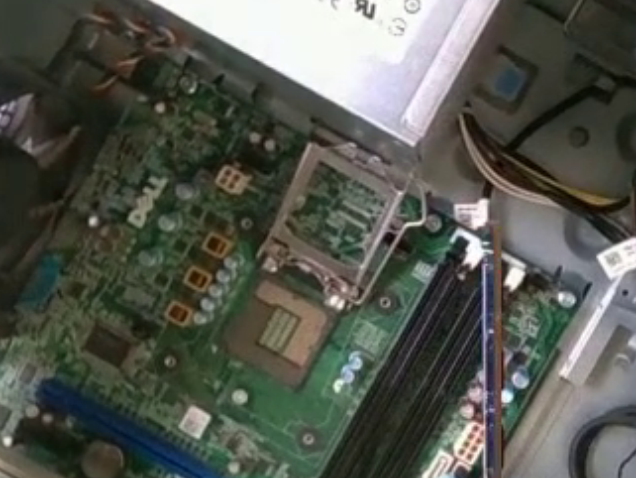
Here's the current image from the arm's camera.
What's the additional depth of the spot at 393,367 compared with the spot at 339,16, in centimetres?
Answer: 13.5
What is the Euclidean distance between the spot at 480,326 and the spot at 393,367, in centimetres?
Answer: 4.5
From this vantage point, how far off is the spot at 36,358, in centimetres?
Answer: 39.6
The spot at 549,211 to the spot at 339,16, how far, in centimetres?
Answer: 18.1
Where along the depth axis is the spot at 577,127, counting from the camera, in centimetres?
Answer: 36.6
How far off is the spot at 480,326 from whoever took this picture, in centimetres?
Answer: 35.5
